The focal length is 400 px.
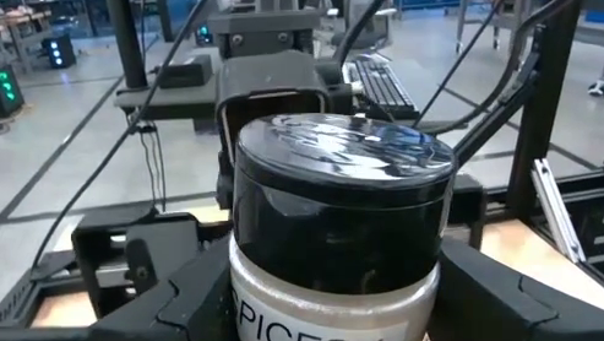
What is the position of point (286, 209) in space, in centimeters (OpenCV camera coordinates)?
(-0.3, 0.7, 6.8)

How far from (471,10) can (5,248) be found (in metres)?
5.650

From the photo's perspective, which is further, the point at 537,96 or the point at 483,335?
the point at 537,96

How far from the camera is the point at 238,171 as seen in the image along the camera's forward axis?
0.252 ft

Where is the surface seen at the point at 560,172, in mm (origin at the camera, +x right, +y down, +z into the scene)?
(1544, 12, 2402)

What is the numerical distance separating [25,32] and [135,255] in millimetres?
6111

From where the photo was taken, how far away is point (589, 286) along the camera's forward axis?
50.8 cm

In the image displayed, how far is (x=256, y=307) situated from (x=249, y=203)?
0.020m

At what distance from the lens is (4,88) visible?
380.2 centimetres

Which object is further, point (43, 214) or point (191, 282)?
point (43, 214)

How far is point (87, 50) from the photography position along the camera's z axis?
5490 mm

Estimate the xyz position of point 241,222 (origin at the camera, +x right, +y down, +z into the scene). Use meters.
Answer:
(-0.012, 0.010, 0.077)

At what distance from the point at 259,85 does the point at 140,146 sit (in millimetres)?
3167

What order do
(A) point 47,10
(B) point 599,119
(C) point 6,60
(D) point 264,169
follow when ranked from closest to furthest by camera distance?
(D) point 264,169 → (B) point 599,119 → (C) point 6,60 → (A) point 47,10

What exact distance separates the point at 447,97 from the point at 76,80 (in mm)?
4418

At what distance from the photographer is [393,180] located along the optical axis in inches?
2.60

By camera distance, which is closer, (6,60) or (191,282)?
(191,282)

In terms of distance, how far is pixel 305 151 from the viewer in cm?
7.5

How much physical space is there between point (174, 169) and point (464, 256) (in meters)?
2.762

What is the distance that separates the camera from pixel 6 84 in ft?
12.605

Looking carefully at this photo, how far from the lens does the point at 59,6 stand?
16.451 ft

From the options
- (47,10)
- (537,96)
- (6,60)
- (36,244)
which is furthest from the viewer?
(47,10)

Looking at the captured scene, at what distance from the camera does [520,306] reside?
6.4 cm
